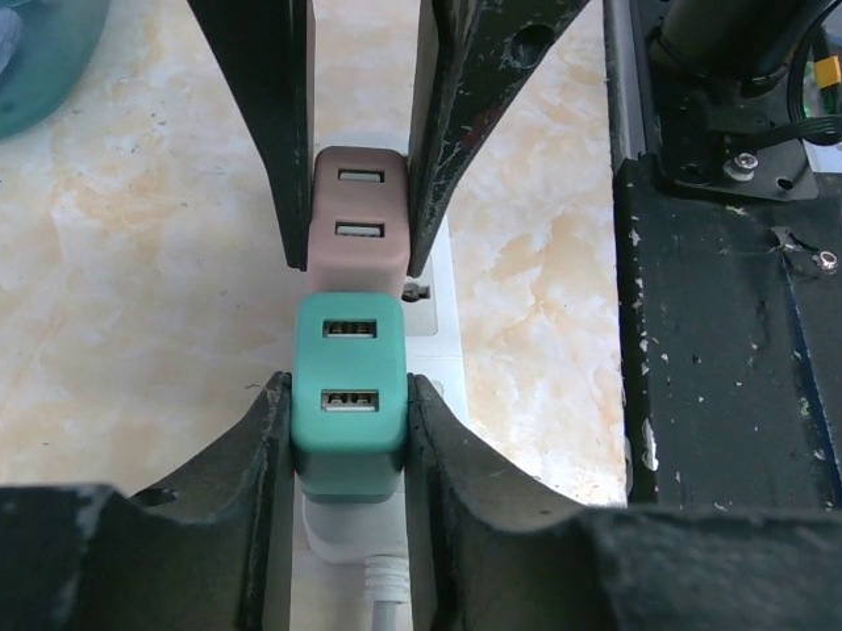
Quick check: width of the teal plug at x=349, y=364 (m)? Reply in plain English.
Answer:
About 0.025 metres, judging by the image.
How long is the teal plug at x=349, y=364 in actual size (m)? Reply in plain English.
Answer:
0.051 metres or so.
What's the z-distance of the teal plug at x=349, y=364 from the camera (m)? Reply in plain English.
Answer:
The teal plug at x=349, y=364 sits about 0.127 metres away.
